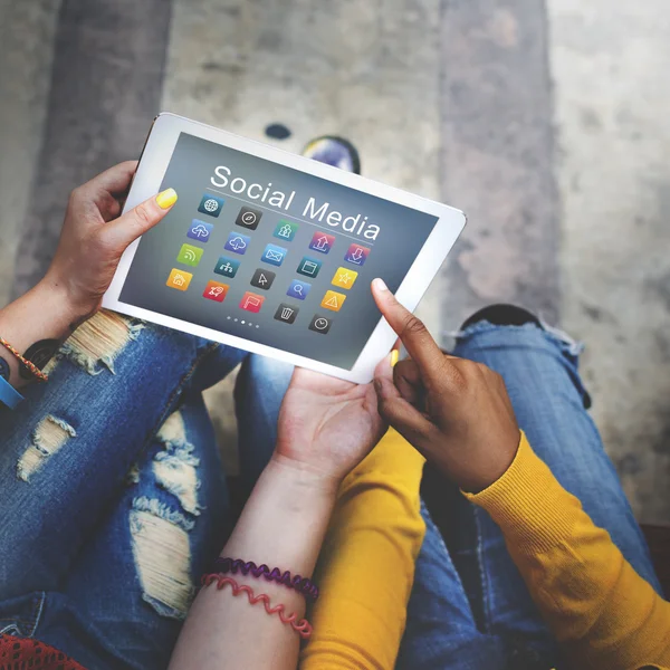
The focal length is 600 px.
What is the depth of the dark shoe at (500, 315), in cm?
98.6
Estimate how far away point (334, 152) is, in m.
1.187
